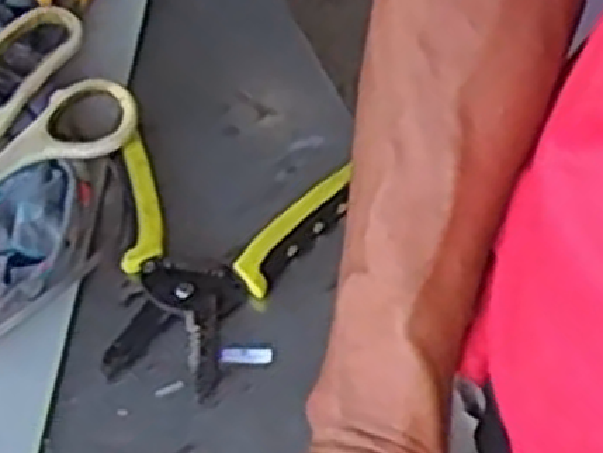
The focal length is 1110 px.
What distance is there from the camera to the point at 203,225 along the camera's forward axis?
1.838 feet

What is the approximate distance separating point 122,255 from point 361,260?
0.179 meters

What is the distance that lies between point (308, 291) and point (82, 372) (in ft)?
0.373

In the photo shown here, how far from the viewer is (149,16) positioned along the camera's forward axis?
0.660 metres

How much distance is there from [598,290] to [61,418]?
0.965 ft

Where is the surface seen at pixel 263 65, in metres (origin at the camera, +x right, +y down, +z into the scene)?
(-0.021, -0.090, 0.635)

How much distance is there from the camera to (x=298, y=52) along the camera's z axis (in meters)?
0.641

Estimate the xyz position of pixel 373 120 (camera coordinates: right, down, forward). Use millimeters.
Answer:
(27, -39, 415)

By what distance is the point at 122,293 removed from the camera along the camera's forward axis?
544mm

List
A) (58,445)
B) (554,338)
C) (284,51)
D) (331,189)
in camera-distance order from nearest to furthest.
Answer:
(554,338) → (58,445) → (331,189) → (284,51)

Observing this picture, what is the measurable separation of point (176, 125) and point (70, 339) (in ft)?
0.464

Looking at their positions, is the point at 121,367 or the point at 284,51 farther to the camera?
the point at 284,51

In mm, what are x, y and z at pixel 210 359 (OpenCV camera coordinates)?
(-42, 62, 515)

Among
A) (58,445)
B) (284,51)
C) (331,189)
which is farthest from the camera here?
(284,51)

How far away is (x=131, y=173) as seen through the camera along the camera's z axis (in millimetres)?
572

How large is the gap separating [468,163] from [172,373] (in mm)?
190

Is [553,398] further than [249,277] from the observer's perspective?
No

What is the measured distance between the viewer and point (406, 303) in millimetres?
403

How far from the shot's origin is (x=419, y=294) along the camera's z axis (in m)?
0.402

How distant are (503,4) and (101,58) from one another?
0.298 meters

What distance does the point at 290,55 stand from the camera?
0.640m

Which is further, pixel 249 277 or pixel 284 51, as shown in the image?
pixel 284 51

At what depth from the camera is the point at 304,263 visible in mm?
546
